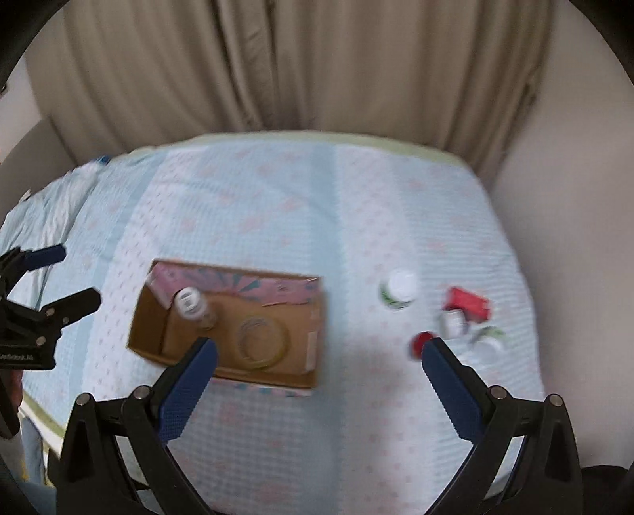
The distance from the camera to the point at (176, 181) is 60.8 cm.
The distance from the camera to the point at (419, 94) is 62.0 cm.
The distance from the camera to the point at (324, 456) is 31.4 cm.
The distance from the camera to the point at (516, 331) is 42.1 cm.
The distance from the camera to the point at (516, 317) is 43.8 cm.
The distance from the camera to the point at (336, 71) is 58.0 cm.
